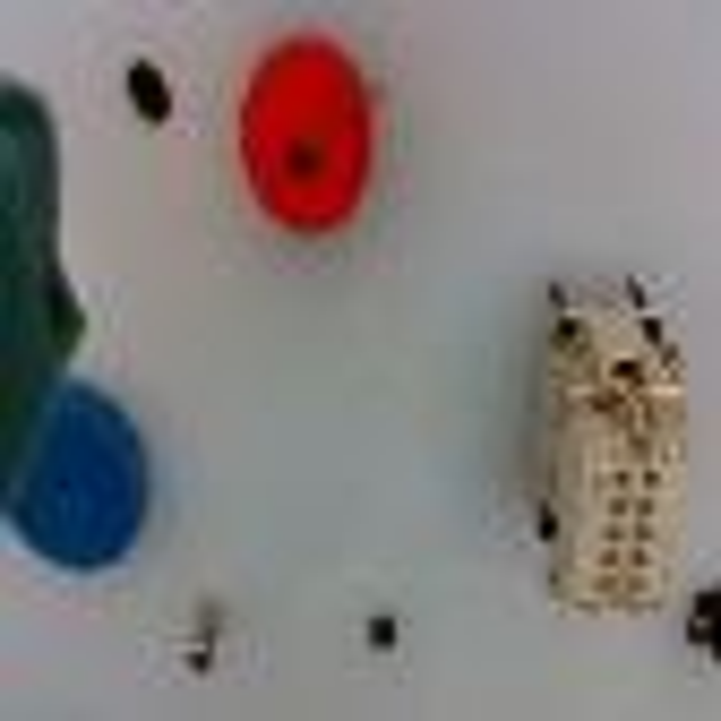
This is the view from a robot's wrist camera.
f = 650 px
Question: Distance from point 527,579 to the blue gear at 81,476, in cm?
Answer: Approx. 23.8 cm

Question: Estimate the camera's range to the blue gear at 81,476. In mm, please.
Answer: Approx. 316 mm

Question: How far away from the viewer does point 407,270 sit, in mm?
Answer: Approx. 283 mm

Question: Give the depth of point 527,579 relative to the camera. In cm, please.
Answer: Approx. 32.5 cm

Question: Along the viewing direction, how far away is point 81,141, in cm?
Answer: Approx. 28.1 cm

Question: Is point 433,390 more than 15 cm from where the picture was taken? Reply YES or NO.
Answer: YES

